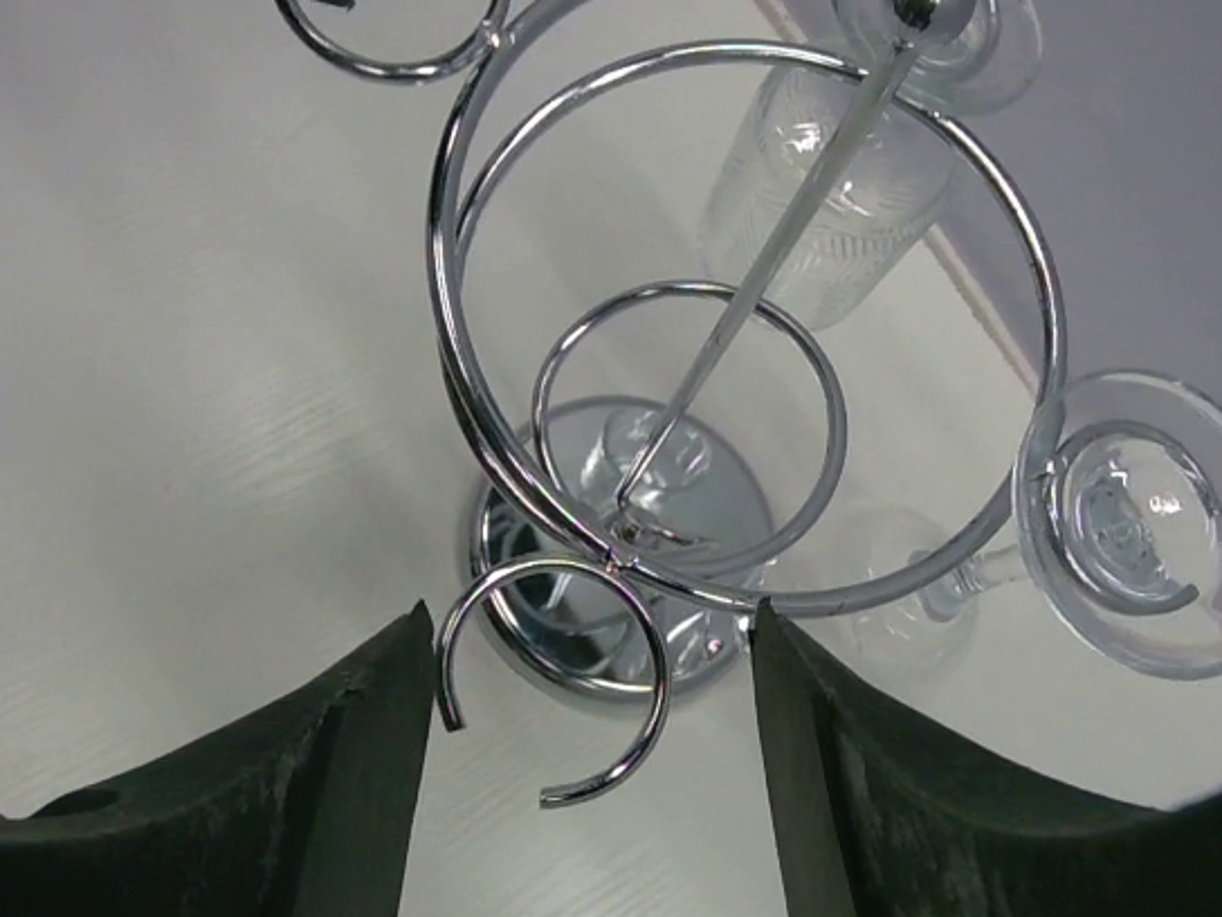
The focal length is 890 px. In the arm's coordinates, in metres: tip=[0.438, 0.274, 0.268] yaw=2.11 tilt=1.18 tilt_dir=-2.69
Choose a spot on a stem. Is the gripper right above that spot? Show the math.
Stem: pixel (874, 93)
Where the gripper would land: (497, 732)
Gap right in the picture ≈ 0.072 m
Gap up in the picture ≈ 0.138 m
Picture right, in the arm's axes = (cos(yaw), sin(yaw)) = (cos(2.11), sin(2.11)) = (-0.513, 0.858)
Picture up, in the arm's axes = (-sin(yaw), cos(yaw)) = (-0.858, -0.513)
Move = gap right × picture right + gap up × picture up = 0.072 × (-0.513, 0.858) + 0.138 × (-0.858, -0.513) = (-0.155, -0.009) m
Target = tip + move = (0.438, 0.274) + (-0.155, -0.009) = (0.283, 0.265) m
Distance to move = √((-0.155)² + (-0.009)²) = 0.155 m
Lined up (within 0.02 m)? 0.155 ≥ 0.02, so no
